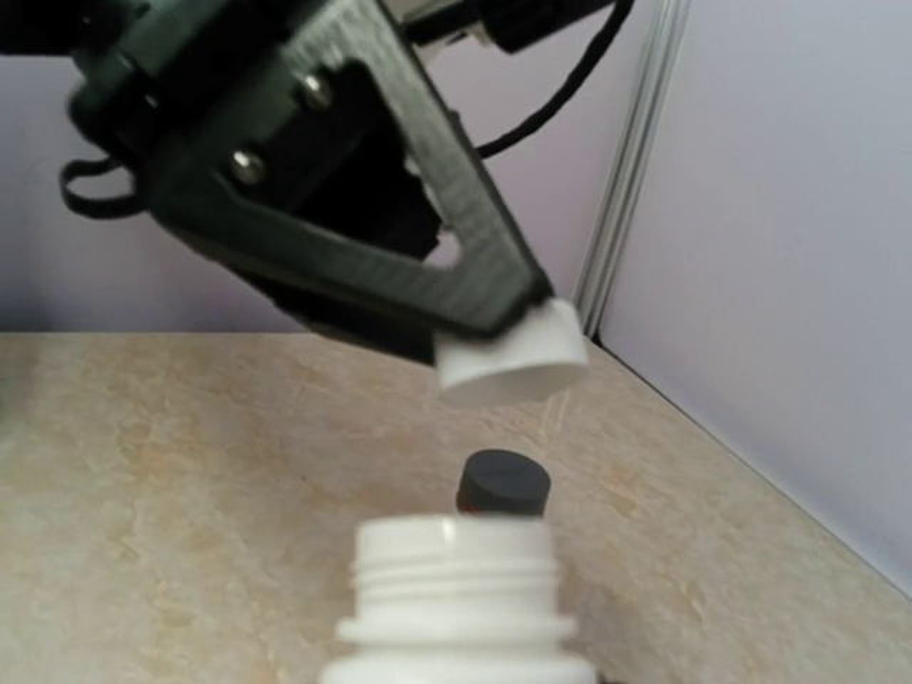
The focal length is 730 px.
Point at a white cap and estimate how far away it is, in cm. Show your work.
Pixel: (539, 356)
Edges: (439, 382), (583, 337)
Apparent size = √((583 − 439)² + (382 − 337)²) = 151 px
True size ≈ 2.7 cm
Distance from the camera = focal length × true size / apparent size = 730 × 2.7 / 151 = 13.1 cm
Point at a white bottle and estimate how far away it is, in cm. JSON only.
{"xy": [453, 592], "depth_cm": 7.4}
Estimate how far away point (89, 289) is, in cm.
70.0
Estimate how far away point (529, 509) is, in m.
0.395
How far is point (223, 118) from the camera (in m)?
0.140
